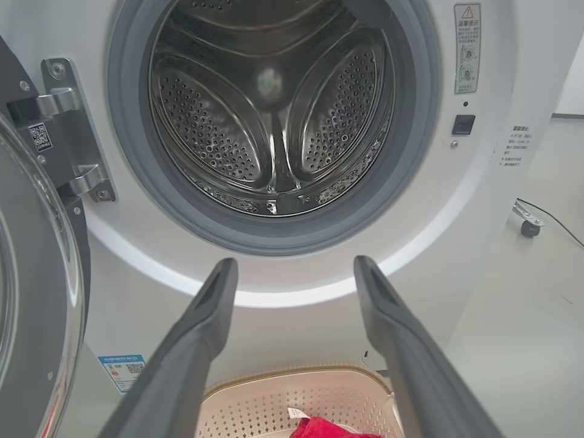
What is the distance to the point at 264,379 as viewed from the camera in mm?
389

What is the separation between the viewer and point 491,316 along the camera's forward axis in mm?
655

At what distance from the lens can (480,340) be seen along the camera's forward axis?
1.973 feet

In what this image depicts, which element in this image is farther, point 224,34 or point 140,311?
point 224,34

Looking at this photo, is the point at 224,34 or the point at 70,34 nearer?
the point at 70,34

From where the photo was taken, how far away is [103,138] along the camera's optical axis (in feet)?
0.90

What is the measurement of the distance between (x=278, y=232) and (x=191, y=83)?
0.38 metres

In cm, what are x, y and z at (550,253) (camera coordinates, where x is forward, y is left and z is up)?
(85.2, -75.6, -10.3)

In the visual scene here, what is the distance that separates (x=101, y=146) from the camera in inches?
10.85

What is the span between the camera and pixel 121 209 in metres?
0.31

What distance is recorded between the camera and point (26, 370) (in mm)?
204

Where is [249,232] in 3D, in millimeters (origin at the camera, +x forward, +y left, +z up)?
(359, 51, -17)

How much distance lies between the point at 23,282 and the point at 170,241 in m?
0.15

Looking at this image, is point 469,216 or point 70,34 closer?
point 70,34

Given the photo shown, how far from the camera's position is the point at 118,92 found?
25.2 centimetres

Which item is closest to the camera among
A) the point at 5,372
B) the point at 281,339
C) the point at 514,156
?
the point at 5,372

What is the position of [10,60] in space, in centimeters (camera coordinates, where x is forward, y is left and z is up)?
(19.0, 19.2, 10.9)

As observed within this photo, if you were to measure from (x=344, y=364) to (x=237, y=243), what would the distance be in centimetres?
28.1

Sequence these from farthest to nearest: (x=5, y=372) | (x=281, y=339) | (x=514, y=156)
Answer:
(x=281, y=339)
(x=514, y=156)
(x=5, y=372)

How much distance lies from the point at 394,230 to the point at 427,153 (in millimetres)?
100

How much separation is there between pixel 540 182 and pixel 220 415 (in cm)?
155.3

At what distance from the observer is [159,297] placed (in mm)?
361

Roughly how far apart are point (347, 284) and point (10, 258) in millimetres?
337
